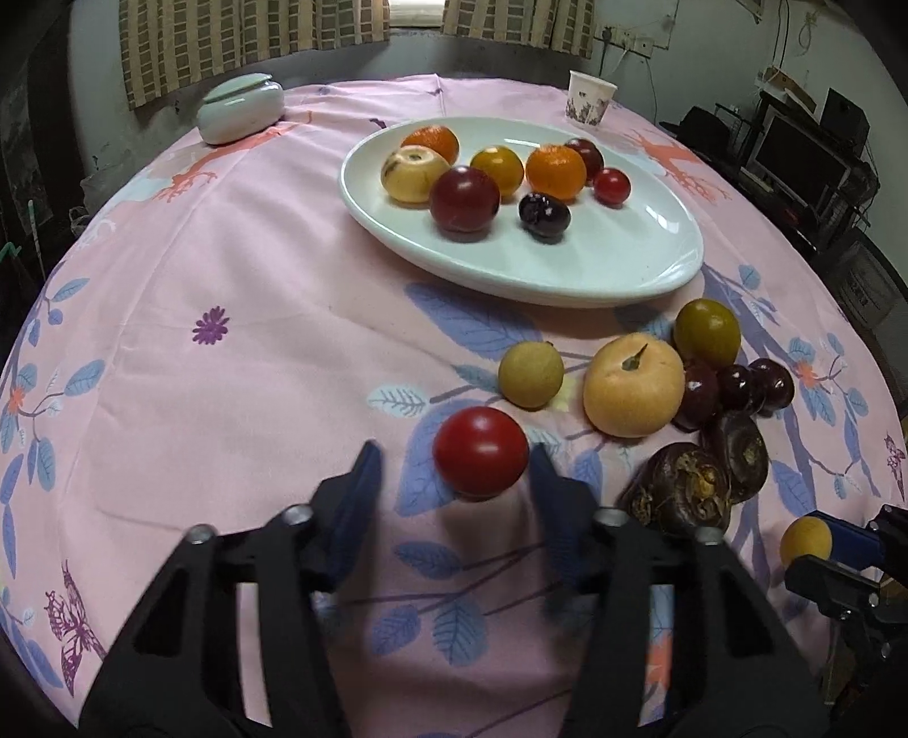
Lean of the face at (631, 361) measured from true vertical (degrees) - 66 degrees
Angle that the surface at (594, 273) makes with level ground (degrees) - 2 degrees
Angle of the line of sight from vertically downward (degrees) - 34 degrees
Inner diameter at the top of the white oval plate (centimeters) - 24.7 cm
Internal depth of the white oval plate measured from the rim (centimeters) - 2.9 cm
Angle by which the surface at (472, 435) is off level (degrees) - 3 degrees
